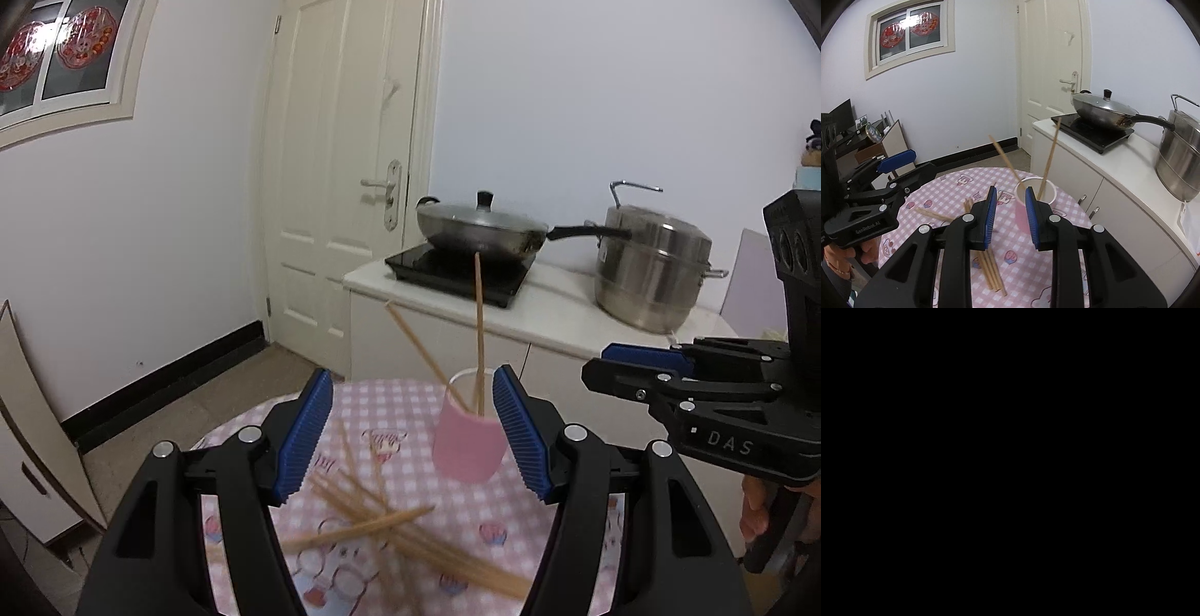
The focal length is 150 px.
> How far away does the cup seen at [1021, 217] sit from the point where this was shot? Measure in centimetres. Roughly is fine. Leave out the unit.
27
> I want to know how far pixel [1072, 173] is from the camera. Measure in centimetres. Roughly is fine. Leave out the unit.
49
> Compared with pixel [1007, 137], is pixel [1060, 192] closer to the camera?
Yes
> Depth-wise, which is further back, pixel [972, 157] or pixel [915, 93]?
pixel [972, 157]
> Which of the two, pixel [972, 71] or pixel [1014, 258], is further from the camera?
pixel [972, 71]
